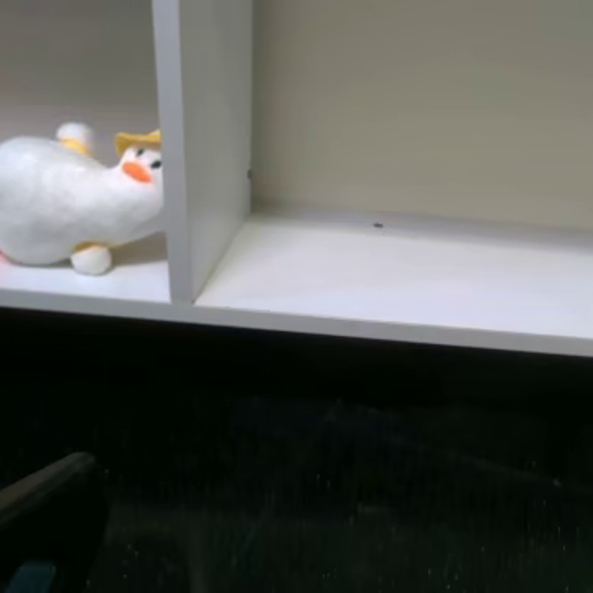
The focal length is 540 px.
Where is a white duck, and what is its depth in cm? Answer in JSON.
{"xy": [66, 206], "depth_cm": 30.2}
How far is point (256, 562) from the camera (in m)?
0.27
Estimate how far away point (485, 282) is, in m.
0.38
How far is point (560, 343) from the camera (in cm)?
31.8
